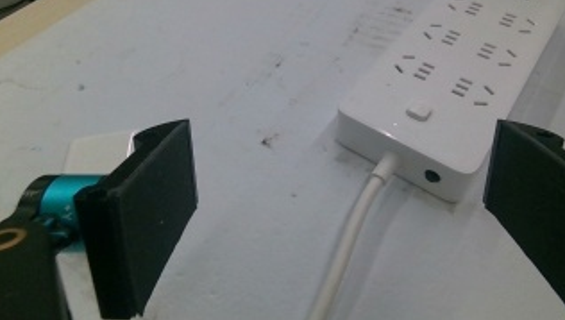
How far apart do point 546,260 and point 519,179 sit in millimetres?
18

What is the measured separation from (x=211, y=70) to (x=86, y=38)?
0.125 metres

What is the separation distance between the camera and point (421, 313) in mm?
184

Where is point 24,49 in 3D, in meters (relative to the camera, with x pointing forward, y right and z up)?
(0.335, -0.218, 0.094)

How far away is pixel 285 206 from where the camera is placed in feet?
0.736

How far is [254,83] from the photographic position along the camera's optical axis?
0.946ft

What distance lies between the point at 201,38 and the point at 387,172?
0.201 m

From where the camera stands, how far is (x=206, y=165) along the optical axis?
246 mm

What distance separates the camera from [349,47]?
1.001 ft

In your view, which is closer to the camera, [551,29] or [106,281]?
[106,281]

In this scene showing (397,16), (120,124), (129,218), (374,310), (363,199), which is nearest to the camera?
(129,218)

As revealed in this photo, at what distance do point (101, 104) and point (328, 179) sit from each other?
175 mm

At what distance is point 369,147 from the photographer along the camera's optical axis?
0.228m

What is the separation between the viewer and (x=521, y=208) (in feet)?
0.282

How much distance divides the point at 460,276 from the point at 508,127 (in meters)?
0.127

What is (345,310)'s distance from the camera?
0.188 metres

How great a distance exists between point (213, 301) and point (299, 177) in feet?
0.272

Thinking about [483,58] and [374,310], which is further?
[483,58]

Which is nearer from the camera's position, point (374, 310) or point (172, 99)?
point (374, 310)

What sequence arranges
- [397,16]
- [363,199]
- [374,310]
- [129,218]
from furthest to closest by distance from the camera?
1. [397,16]
2. [363,199]
3. [374,310]
4. [129,218]

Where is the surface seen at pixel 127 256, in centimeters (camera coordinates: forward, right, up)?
(7.3, -2.8, -1.7)

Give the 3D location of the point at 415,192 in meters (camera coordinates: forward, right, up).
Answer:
(0.223, 0.078, -0.019)

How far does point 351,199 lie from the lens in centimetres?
22.4
